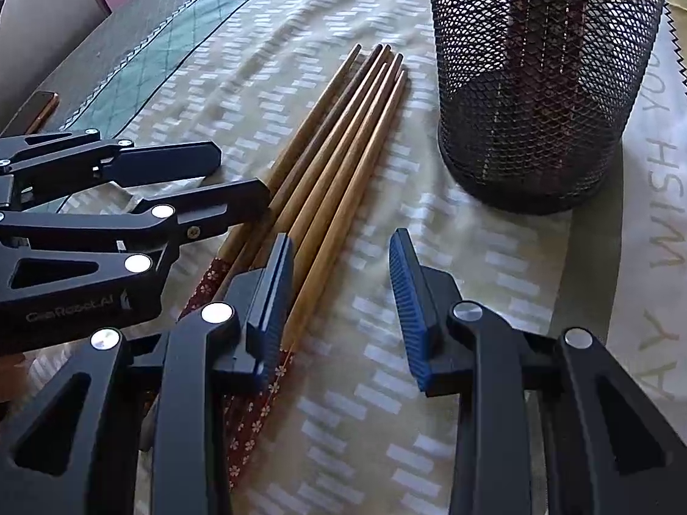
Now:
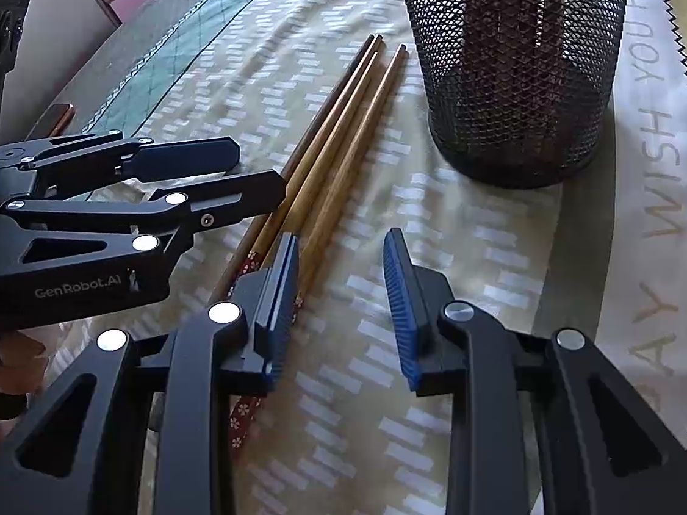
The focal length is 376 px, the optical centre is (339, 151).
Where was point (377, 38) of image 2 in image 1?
[386, 48]
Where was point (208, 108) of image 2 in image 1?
[202, 108]
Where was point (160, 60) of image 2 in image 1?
[152, 53]
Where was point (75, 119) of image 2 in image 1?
[59, 110]
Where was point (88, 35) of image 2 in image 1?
[78, 20]
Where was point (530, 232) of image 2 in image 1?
[540, 259]
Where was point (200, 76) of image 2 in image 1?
[194, 74]
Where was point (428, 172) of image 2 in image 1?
[437, 193]
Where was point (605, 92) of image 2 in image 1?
[620, 122]
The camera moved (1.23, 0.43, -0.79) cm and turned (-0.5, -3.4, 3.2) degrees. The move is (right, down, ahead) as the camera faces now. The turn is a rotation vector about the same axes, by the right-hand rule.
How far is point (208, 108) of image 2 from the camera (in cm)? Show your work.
Same point in image 1: (202, 108)
Lens distortion: small
Corrected for the turn = (202, 108) rotated by (0.5, 3.4, -3.2) degrees = (224, 113)
Disparity in x = 224 - 208 = 16 px
Pixels from centre = 224 - 339 = -115 px
Depth = (focal length × move right - pixels from centre × move ahead) / disparity = (376 × 1.23 - (-115) × (-0.79)) / 16 = (462.48 - 90.85) / 16 = 371.63 / 16 = 23.2 cm
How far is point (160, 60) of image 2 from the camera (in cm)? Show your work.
Same point in image 1: (152, 53)
Lens distortion: too large to triangulate
Depth ≈ 31.9 cm
